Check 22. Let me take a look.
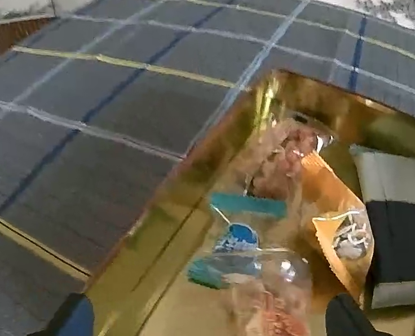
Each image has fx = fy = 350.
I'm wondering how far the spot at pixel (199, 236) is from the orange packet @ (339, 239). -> 8.4 cm
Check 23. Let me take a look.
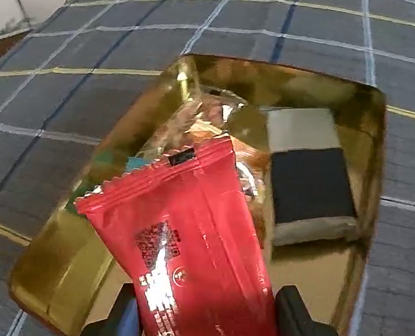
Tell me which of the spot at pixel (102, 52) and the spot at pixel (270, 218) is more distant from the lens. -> the spot at pixel (102, 52)
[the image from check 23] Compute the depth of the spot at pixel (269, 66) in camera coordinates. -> 26.6 cm
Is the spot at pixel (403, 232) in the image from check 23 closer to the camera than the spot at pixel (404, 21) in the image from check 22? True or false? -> true
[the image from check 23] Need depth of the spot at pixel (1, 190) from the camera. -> 28.5 cm
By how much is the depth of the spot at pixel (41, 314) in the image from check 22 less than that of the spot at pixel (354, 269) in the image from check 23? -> 2.7 cm
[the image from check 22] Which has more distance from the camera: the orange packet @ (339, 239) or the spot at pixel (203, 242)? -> the spot at pixel (203, 242)
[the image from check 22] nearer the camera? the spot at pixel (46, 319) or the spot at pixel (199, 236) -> the spot at pixel (46, 319)
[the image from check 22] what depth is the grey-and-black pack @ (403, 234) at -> 18.5 cm
